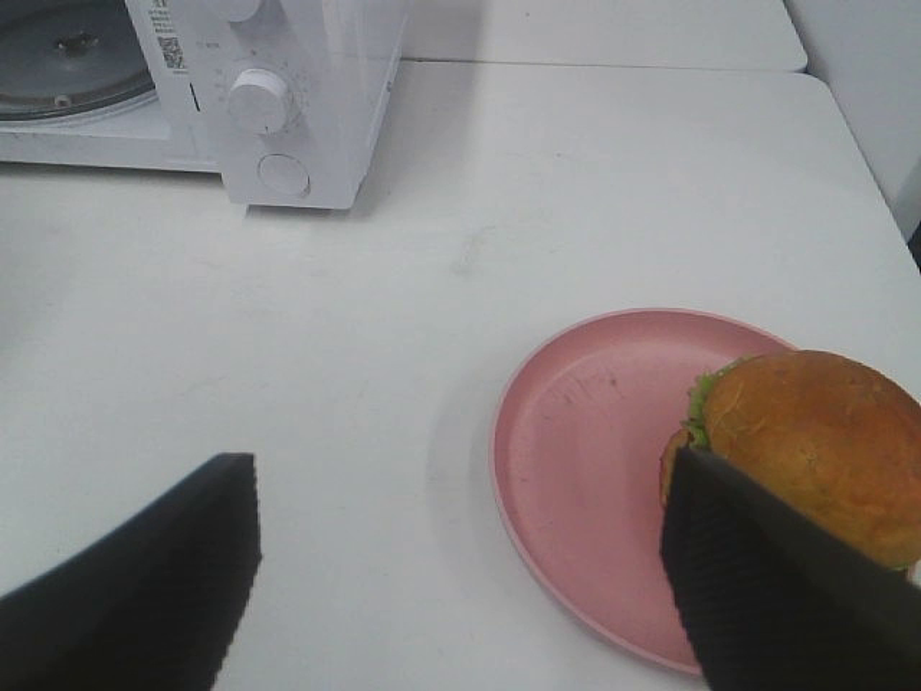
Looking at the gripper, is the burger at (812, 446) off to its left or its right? right
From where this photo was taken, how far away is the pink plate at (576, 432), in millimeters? 414
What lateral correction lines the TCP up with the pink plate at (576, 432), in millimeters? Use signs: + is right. 72
